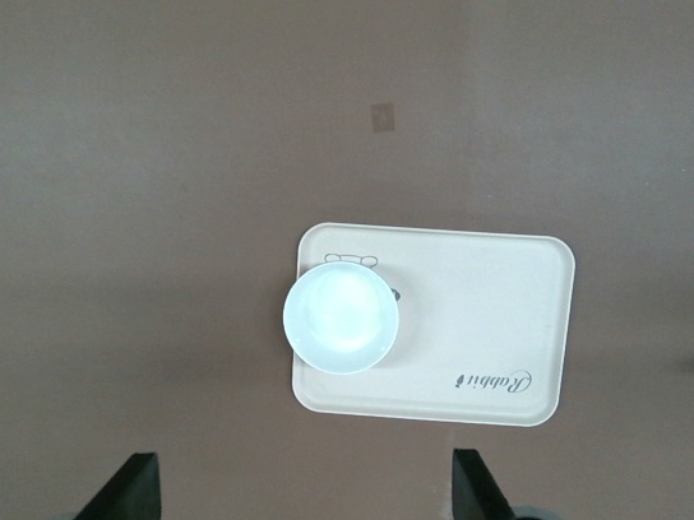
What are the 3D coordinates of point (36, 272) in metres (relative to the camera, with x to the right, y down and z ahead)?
(-0.363, 0.014, 0.567)

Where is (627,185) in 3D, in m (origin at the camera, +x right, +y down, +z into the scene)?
(0.305, -0.081, 0.542)

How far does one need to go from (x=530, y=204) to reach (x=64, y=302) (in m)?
0.545

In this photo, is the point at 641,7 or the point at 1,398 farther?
the point at 1,398

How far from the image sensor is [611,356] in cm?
56.3

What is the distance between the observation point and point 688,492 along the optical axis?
57.6 centimetres

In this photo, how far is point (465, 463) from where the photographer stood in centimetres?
13.9

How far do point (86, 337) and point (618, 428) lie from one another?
0.633 meters

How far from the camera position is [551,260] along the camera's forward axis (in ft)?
1.808

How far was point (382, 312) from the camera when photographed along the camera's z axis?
1.758 ft

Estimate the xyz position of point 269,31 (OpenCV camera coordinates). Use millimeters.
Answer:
(-83, -246, 534)

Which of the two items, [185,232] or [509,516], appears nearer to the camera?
[509,516]

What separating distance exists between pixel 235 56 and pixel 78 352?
387 millimetres

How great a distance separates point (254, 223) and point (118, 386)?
257mm

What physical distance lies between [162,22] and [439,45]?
29.9cm

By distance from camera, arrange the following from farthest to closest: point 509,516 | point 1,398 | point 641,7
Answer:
point 1,398 → point 641,7 → point 509,516

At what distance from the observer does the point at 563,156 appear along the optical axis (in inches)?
21.29

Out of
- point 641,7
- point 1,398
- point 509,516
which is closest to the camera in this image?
point 509,516

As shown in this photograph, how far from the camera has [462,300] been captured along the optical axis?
0.559 meters

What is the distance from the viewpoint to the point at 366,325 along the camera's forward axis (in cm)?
54.4

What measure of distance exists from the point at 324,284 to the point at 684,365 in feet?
1.379

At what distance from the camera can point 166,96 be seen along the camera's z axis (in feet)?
1.783
